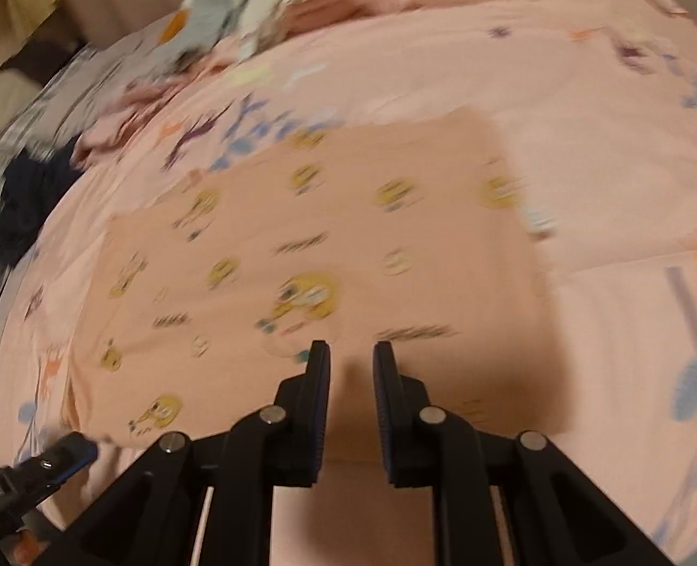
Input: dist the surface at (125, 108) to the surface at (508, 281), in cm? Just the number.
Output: 66.9
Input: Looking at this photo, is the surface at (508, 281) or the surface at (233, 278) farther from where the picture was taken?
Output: surface at (233, 278)
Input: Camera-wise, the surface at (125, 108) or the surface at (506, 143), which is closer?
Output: surface at (506, 143)
